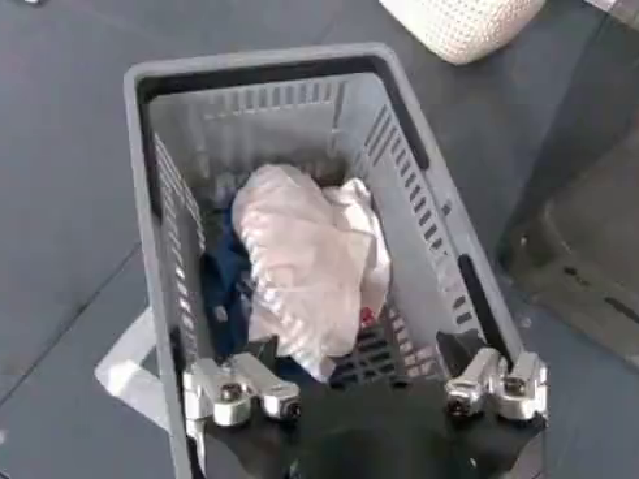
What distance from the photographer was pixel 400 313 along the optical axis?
0.548 m

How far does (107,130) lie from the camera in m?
0.671

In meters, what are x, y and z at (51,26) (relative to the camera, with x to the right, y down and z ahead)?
(-0.446, -0.355, 0.742)

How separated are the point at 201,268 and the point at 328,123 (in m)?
0.244

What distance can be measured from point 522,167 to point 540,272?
0.240 m

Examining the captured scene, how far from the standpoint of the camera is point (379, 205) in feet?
1.836

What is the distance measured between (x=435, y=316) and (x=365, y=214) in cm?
16.8

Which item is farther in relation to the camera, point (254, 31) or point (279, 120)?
point (254, 31)

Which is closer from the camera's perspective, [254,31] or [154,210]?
[154,210]

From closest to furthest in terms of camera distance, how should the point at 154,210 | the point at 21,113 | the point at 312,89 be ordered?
the point at 154,210 → the point at 312,89 → the point at 21,113

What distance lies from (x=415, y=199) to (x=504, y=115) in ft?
1.451

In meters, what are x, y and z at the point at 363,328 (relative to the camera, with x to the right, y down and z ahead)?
(0.060, 0.119, 0.571)

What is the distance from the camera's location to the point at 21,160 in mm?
634

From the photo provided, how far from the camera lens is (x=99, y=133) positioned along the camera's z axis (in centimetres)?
66.8

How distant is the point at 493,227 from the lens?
686 mm

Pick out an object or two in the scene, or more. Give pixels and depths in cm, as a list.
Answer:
- crumpled white cloth [305,262]: 48.9 cm
- grey laundry basket [159,195]: 40.7 cm

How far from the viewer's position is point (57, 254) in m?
0.583

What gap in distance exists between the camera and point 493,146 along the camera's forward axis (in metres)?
0.757
